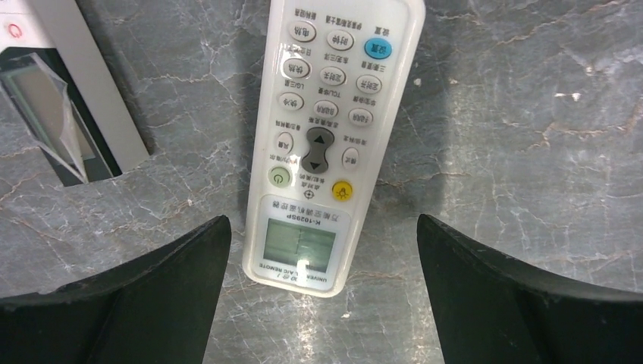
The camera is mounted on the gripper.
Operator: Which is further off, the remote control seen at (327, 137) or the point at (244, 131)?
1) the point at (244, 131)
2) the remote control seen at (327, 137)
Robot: 1
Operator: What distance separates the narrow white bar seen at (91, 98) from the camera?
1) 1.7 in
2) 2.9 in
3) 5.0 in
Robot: 3
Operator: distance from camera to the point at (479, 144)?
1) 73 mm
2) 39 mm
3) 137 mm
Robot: 3
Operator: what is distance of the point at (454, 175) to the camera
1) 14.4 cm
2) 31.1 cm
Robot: 1
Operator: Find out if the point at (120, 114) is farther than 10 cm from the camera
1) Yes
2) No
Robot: 1
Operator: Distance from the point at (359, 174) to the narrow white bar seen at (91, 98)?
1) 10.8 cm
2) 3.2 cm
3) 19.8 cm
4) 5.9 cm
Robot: 1
